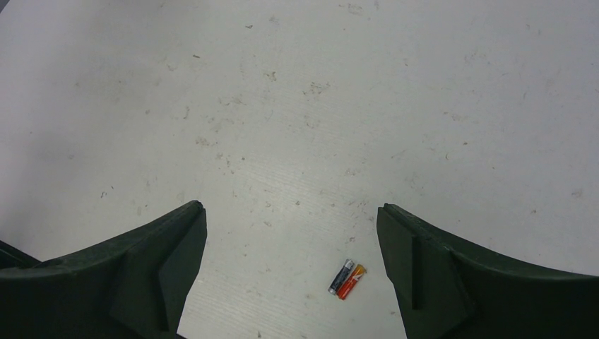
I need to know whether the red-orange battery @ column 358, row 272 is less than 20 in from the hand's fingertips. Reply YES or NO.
YES.

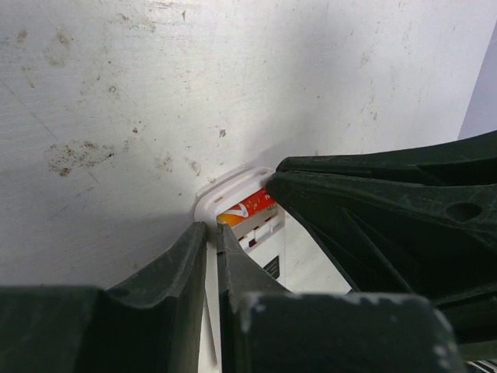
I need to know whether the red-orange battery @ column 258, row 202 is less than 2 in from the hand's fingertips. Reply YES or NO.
YES.

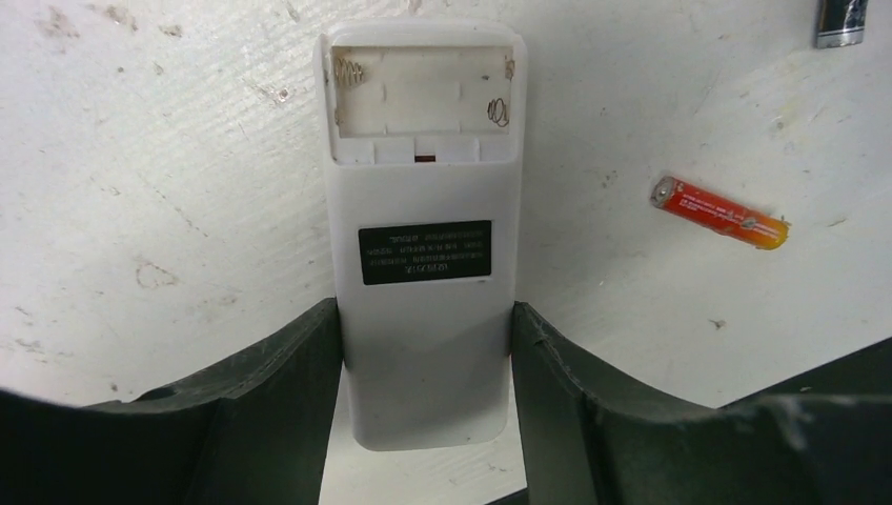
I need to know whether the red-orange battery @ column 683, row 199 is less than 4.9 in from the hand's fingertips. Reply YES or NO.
YES.

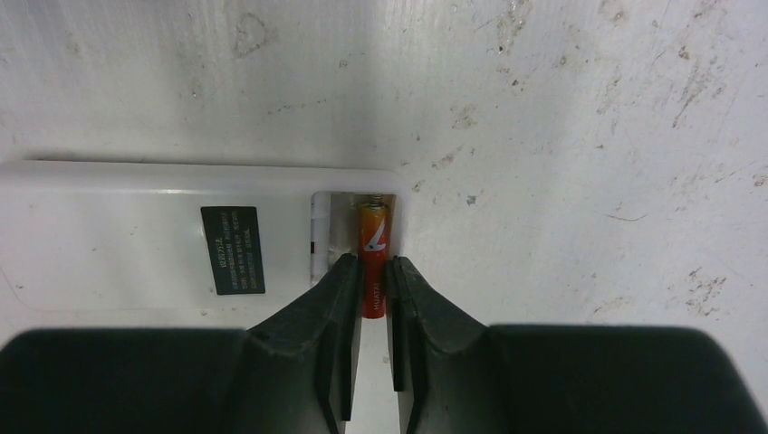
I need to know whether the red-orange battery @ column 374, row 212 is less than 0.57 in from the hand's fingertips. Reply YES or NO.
NO.

